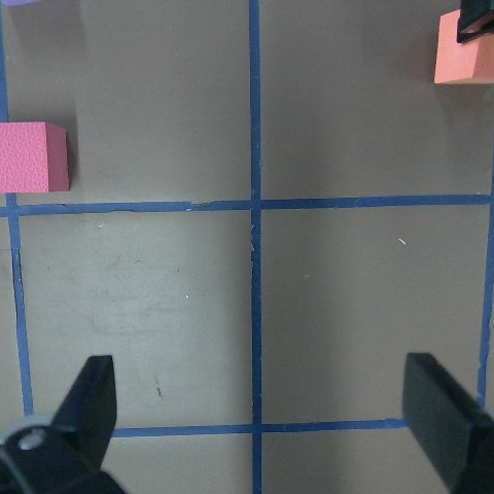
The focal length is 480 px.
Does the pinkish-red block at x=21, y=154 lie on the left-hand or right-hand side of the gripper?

left

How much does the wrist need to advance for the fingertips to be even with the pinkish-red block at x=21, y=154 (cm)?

26.2 centimetres

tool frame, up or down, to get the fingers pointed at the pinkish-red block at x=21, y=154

up

